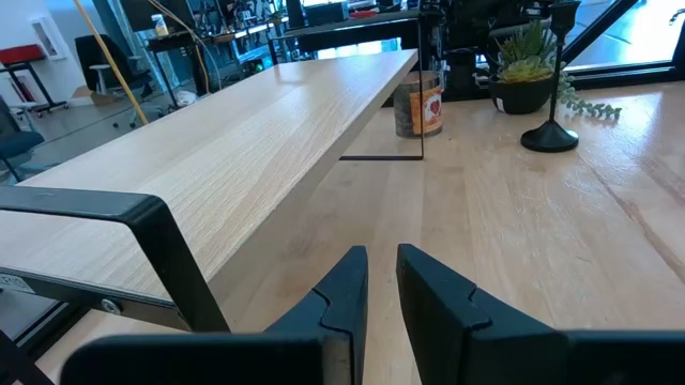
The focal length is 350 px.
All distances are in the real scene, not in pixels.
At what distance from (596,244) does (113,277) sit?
0.35 m

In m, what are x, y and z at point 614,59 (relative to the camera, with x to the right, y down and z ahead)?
(0.522, -0.266, 0.664)

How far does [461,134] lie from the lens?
1.794 feet

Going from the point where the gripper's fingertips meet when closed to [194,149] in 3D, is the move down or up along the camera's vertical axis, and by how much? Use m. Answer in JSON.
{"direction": "up", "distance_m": 0.050}

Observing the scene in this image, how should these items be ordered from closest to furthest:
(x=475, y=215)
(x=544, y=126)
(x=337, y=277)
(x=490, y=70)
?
1. (x=337, y=277)
2. (x=475, y=215)
3. (x=544, y=126)
4. (x=490, y=70)

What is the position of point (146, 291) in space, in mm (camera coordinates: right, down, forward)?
(-65, 31, 112)

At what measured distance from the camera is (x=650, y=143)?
0.43 m

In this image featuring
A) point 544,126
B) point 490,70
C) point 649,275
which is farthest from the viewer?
point 490,70

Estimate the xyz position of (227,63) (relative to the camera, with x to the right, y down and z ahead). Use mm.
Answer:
(-1651, -1861, 4827)

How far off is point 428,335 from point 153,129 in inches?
11.21

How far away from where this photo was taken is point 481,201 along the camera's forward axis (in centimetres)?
37.9

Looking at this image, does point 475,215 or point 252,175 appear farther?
point 475,215

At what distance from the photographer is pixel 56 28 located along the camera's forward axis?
4123 mm

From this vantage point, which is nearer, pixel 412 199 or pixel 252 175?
pixel 252 175

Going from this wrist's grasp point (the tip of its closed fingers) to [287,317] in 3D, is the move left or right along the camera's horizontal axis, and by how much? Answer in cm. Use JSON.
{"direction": "left", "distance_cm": 2.1}

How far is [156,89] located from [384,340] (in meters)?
5.74

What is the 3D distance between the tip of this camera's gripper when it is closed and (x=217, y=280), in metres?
0.05

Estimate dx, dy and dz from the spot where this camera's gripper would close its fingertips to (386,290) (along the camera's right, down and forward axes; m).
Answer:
(0.025, 0.060, 0.183)

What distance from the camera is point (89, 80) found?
4.46 m

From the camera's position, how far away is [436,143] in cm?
53.0

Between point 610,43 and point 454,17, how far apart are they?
0.33m

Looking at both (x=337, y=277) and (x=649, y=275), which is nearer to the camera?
(x=337, y=277)

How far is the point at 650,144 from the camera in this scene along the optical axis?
0.43 metres

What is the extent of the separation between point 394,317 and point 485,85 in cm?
55.5

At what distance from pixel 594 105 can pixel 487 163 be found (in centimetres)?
27.5

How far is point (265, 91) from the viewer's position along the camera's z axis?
342 mm

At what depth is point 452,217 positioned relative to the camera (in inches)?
14.38
